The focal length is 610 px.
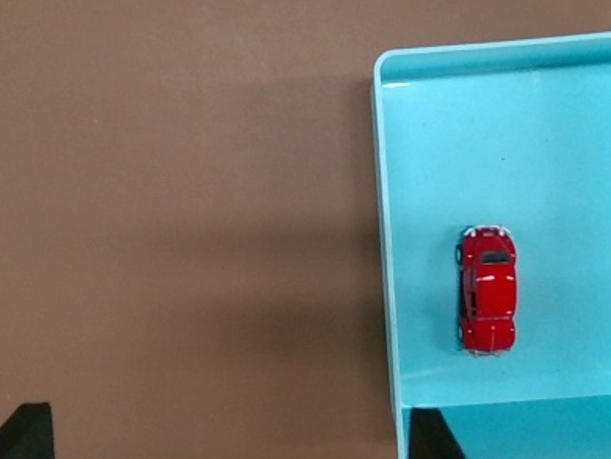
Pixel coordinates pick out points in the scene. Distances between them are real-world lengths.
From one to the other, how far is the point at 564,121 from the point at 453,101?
9.8 cm

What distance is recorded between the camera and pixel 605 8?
517 millimetres

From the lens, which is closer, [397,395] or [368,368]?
[397,395]

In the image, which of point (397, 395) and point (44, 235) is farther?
point (44, 235)

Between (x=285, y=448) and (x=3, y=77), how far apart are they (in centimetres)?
42.1

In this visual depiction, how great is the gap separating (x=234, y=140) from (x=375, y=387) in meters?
0.26

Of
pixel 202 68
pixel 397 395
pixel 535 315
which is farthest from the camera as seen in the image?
pixel 535 315

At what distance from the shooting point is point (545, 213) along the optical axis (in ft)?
1.78

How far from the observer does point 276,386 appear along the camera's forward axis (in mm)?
559

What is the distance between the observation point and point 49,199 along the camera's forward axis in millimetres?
531

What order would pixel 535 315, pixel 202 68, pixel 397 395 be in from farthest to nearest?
1. pixel 535 315
2. pixel 202 68
3. pixel 397 395

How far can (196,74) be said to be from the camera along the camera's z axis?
1.701 feet

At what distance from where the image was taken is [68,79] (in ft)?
1.70

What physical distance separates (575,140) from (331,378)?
301 millimetres

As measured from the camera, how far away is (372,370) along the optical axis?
1.836ft

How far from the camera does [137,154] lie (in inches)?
20.75

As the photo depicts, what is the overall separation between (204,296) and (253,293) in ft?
0.14

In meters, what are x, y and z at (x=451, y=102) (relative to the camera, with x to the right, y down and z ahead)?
(0.126, -0.110, 0.526)

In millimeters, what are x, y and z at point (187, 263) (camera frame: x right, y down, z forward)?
(-106, 31, 542)

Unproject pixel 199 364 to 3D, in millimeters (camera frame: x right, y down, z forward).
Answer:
(-97, 123, 555)

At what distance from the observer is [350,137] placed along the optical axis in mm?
529

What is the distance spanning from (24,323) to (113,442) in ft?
0.45
